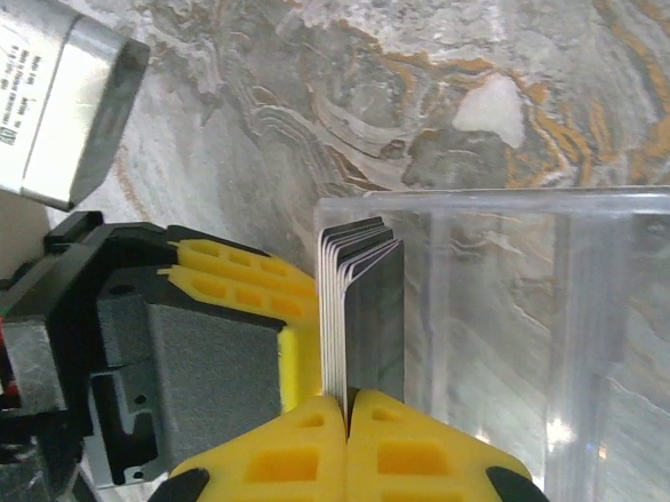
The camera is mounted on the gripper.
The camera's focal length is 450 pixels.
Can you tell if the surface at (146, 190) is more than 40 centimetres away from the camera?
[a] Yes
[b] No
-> [b] No
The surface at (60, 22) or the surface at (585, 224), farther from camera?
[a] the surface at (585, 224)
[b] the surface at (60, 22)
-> [a] the surface at (585, 224)
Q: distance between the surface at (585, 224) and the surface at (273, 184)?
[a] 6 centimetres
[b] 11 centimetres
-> [b] 11 centimetres
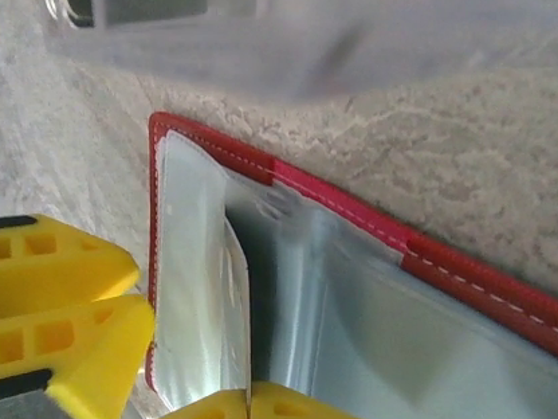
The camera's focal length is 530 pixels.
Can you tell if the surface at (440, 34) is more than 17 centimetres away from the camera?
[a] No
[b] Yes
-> [a] No
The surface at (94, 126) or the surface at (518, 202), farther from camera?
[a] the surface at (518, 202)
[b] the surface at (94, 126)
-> [b] the surface at (94, 126)
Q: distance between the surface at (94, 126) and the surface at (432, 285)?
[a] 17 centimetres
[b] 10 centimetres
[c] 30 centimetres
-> [a] 17 centimetres
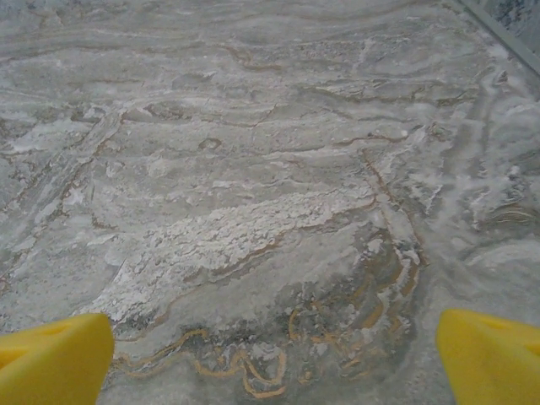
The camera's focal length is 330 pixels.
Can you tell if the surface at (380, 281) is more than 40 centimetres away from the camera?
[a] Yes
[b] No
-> [b] No
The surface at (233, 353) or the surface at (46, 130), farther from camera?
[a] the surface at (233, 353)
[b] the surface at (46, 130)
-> [b] the surface at (46, 130)
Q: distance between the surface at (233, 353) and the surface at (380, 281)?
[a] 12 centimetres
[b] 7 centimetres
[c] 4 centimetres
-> [b] 7 centimetres
